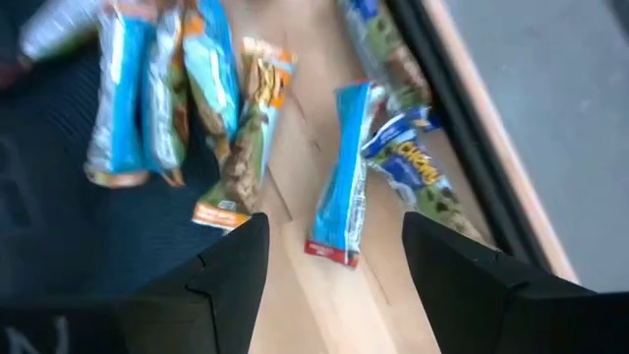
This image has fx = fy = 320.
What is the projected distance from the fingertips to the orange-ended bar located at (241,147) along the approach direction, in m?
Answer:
0.105 metres
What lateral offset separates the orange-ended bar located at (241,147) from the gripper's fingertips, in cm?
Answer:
left by 5.7 centimetres
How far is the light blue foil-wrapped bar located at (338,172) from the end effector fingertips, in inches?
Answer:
3.8 inches
